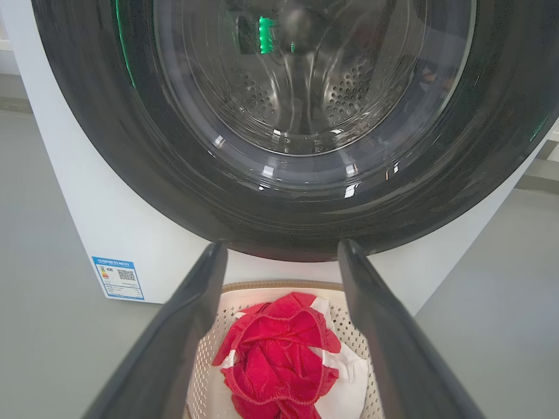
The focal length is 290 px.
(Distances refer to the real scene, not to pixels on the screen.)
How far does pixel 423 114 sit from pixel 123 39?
1.017 feet

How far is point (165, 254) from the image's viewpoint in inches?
17.85

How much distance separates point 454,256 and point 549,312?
0.476 metres

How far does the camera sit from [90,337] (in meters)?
0.498

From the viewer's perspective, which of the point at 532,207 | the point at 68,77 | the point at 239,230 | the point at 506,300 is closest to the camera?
the point at 68,77

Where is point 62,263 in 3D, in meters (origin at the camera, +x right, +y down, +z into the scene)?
(-0.469, 0.117, 0.607)

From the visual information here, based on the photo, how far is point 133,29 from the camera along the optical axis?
26.0cm

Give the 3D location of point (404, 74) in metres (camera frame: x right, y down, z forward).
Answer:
(0.131, -0.143, 0.292)

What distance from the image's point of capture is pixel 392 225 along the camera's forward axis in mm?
347

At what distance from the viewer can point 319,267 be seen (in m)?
0.459

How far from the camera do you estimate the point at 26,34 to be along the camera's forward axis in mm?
266

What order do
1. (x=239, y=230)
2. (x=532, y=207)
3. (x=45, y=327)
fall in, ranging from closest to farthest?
(x=239, y=230), (x=45, y=327), (x=532, y=207)

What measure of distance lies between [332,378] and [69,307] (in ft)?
1.622

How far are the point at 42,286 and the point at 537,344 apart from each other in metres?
1.035

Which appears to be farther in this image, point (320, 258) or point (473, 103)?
point (320, 258)

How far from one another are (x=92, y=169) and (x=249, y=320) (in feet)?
0.969

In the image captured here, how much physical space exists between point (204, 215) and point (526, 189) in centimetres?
134.3

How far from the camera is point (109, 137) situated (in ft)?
0.982

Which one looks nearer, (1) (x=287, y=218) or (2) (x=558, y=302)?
(1) (x=287, y=218)

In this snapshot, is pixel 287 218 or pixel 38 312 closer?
pixel 287 218

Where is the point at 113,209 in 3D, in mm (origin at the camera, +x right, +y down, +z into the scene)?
(-234, 0, 399)

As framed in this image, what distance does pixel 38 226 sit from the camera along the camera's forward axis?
678 mm

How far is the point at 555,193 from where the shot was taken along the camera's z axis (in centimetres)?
111.6
